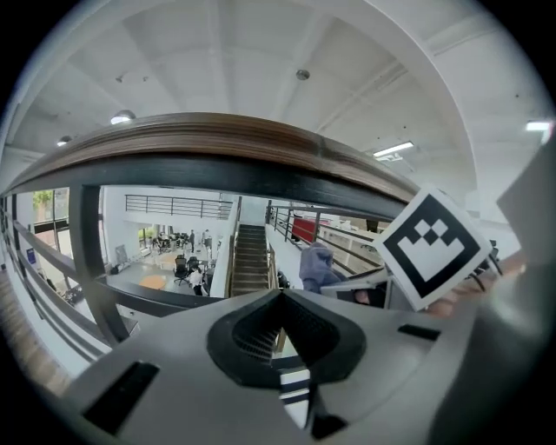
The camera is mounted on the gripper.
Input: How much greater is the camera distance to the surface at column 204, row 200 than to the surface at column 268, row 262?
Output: Along the optical axis, the surface at column 204, row 200 is offset behind the surface at column 268, row 262 by 0.82 meters.
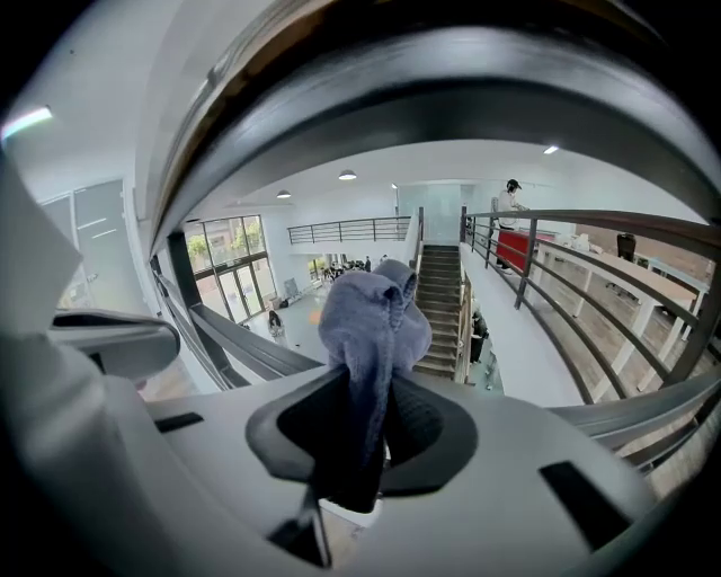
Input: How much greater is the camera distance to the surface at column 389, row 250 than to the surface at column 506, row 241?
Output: Along the optical axis, the surface at column 389, row 250 is offset behind the surface at column 506, row 241 by 4.34 meters.
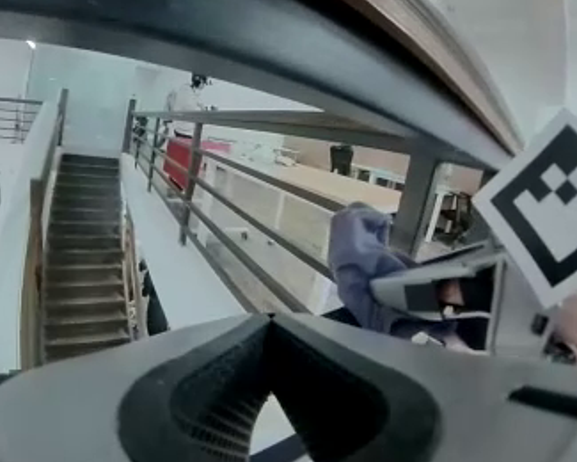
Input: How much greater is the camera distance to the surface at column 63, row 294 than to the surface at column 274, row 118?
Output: Along the optical axis, the surface at column 63, row 294 is offset behind the surface at column 274, row 118 by 2.28 meters.
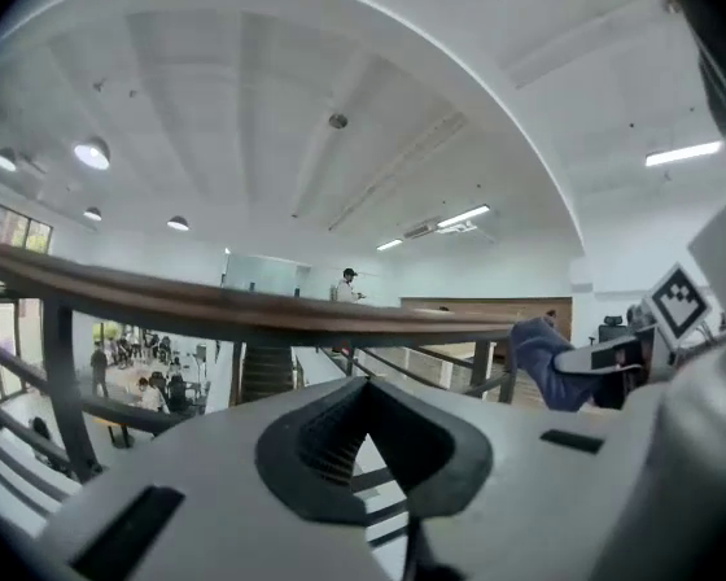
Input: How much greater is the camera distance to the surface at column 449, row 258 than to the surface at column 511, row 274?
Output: Along the optical axis, the surface at column 449, row 258 is offset behind the surface at column 511, row 274 by 1.68 meters.
